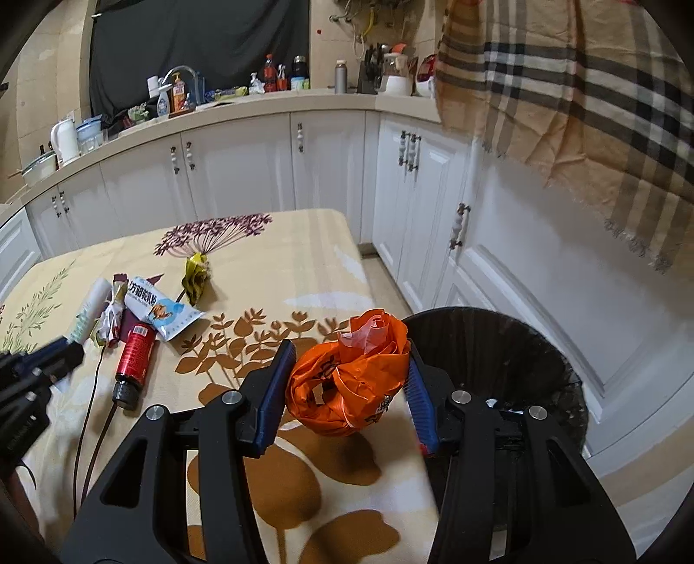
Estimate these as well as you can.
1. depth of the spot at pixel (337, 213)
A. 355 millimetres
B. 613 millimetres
A
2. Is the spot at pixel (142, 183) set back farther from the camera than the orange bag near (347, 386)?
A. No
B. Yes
B
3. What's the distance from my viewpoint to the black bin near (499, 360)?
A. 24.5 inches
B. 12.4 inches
B
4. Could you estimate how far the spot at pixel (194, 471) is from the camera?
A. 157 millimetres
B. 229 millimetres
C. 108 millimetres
C
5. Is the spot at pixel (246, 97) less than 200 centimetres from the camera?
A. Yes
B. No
A
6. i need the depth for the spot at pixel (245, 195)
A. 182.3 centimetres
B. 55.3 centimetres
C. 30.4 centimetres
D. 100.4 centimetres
D
